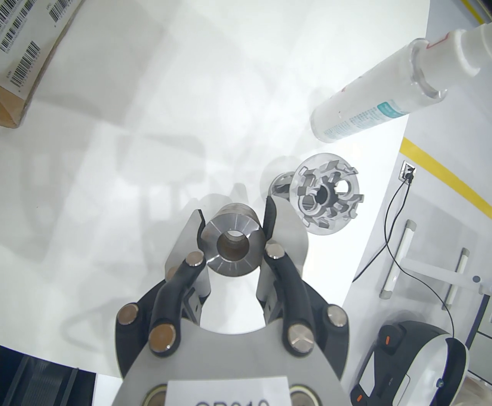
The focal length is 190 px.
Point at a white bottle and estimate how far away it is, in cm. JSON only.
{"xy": [361, 112], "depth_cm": 12.6}
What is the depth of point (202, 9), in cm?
14.8
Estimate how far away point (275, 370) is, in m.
0.051
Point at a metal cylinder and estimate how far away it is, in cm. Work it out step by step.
Location: (233, 250)
Edge pixels: (203, 247), (263, 232)
Size in pixels = sqrt((263 - 203)^2 + (247 - 232)^2) = 62 px
Real size ≈ 3.4 cm
Distance from the camera = focal length * real size / size in pixels = 190 * 3.4 / 62 = 10.4 cm
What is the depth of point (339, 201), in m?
0.130
